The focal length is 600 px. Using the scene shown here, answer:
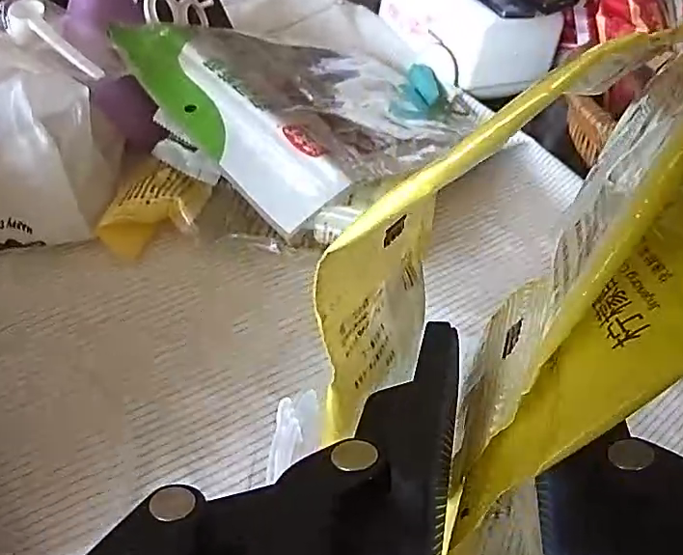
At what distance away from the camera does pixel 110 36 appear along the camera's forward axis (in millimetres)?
361

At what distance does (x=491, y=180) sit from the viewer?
450 mm

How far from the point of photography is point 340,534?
7.3 centimetres

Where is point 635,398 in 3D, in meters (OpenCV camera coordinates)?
(0.037, 0.017, 0.070)

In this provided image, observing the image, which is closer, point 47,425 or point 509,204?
point 47,425

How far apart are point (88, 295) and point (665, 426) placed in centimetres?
34.4

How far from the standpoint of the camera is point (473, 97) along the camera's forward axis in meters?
0.53

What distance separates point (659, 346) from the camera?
69 mm

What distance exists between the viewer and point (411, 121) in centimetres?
43.6

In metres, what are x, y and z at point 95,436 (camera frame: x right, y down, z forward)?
(-0.128, 0.082, 0.279)

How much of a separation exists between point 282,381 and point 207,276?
8.6 centimetres

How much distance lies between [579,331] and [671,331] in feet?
0.04

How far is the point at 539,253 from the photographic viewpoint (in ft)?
1.31

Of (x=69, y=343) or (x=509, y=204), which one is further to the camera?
(x=509, y=204)

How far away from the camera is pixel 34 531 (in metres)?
0.24

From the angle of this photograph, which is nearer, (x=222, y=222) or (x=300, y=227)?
(x=300, y=227)

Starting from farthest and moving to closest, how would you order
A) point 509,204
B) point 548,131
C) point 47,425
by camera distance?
point 548,131, point 509,204, point 47,425

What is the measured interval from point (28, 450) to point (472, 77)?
1.500 ft

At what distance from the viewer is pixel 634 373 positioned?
70 mm

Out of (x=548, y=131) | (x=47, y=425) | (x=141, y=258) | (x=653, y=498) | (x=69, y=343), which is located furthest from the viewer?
(x=548, y=131)

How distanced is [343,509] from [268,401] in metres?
0.24

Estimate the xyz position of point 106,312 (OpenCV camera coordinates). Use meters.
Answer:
(-0.139, 0.024, 0.332)

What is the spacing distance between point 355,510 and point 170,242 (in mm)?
322
